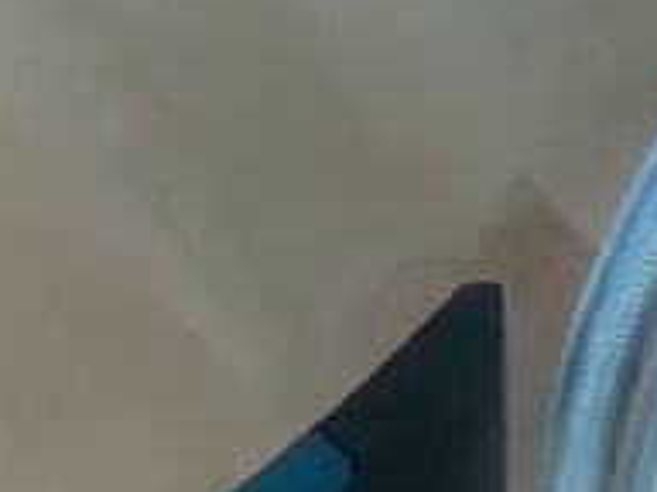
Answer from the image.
The surface at x=114, y=32 — depth, in inches?
Answer:
5.0
The surface at x=514, y=114 or the surface at x=207, y=418, which one's closer?
Answer:
surface at x=514, y=114
In this picture, how far from the camera is the surface at x=107, y=1, in inches?
Answer:
5.0
What's the distance to the surface at x=426, y=449 from the camera position, in inches?
Answer:
2.9
what depth is the surface at x=600, y=162 at
Answer in inches.
Answer:
4.5
What's the depth to the surface at x=638, y=278, in inches?
Answer:
4.2
